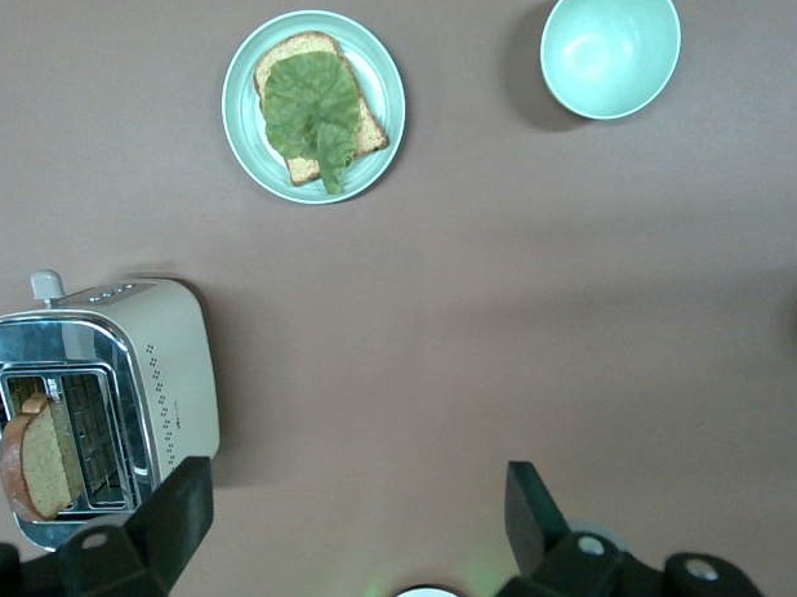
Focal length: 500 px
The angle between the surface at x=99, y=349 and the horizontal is 4 degrees.
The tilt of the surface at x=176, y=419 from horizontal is 89 degrees.
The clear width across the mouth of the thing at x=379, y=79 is 18.9cm.
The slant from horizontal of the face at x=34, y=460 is 89 degrees.
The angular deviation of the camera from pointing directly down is 13 degrees.
